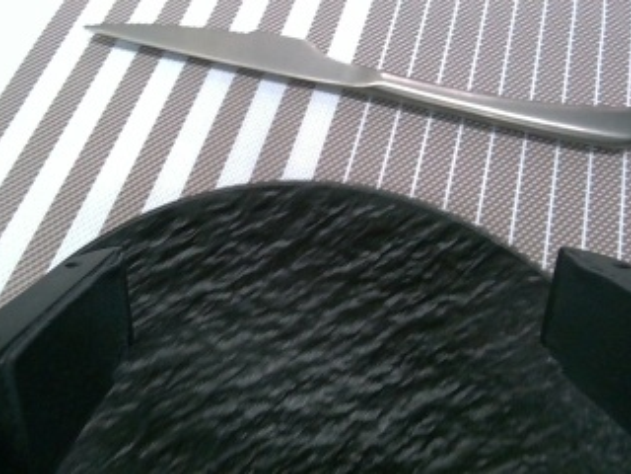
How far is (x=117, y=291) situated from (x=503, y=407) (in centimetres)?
10.7

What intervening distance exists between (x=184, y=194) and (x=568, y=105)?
0.506 feet

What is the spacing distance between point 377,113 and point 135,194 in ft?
0.328

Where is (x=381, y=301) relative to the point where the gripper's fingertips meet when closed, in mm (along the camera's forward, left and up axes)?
(19, -17, -13)

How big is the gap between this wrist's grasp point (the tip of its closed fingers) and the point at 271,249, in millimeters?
28

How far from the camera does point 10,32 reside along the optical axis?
0.183m

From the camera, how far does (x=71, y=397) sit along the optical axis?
0.069m

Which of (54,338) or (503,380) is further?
(503,380)

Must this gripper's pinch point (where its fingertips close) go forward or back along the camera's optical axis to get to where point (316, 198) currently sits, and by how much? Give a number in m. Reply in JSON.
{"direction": "forward", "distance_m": 0.023}

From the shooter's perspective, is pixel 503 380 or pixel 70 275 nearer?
pixel 70 275

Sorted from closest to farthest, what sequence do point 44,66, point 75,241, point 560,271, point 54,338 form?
point 54,338 < point 560,271 < point 75,241 < point 44,66

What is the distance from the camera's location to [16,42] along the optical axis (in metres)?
0.181

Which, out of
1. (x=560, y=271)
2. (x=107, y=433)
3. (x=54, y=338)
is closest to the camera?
(x=54, y=338)

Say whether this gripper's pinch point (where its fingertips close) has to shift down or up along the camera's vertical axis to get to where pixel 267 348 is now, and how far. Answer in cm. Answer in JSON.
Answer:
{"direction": "down", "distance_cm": 2.7}

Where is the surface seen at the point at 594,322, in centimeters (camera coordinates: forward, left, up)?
(8.1, -5.1, -1.6)

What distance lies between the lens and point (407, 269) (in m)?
0.133

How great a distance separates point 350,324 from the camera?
13.0 cm

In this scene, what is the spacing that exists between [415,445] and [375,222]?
0.213 ft

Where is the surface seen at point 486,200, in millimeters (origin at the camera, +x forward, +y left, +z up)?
(163, -63, 14)

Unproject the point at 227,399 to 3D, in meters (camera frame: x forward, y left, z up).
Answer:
(0.123, 0.025, -0.047)

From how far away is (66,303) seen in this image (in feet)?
0.222

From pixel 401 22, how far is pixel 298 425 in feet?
0.558

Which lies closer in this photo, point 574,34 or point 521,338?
point 521,338

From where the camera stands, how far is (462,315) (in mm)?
130

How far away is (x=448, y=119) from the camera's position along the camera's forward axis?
0.175 metres

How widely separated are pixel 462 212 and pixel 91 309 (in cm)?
12.9

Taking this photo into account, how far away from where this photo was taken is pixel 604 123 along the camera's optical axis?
0.170 metres
